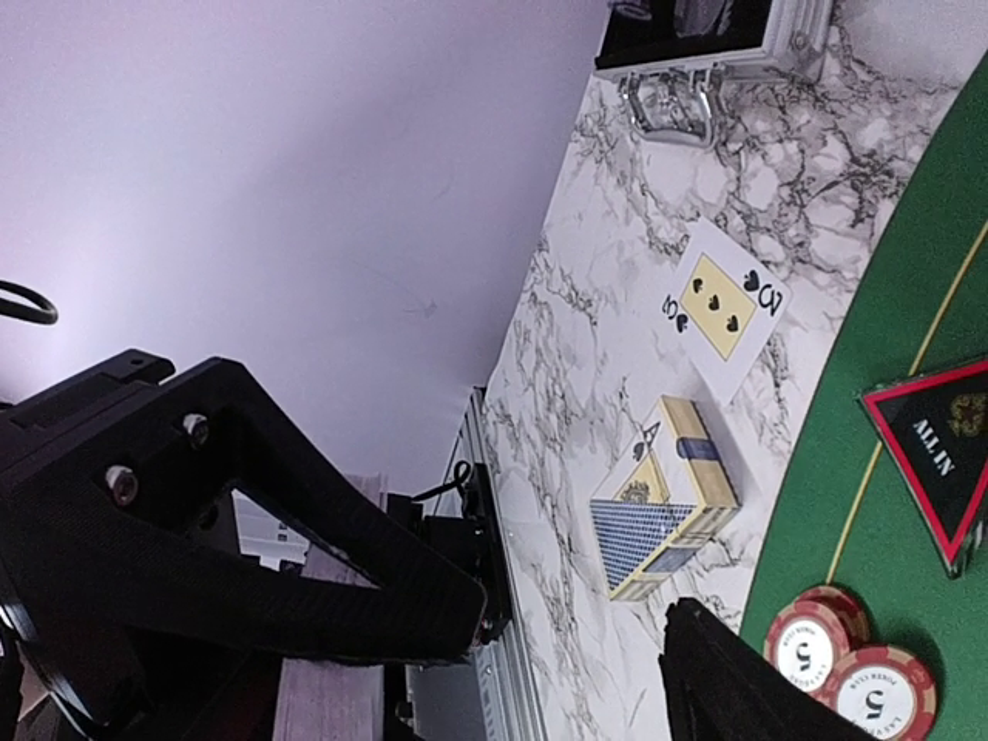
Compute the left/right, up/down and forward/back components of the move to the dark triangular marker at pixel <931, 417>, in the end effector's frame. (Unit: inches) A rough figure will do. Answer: 5 inches right; 1 inch up; 1 inch forward.
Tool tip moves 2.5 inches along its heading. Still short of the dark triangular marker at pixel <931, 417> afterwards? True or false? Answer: False.
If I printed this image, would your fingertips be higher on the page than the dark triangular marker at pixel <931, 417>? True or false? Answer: False.
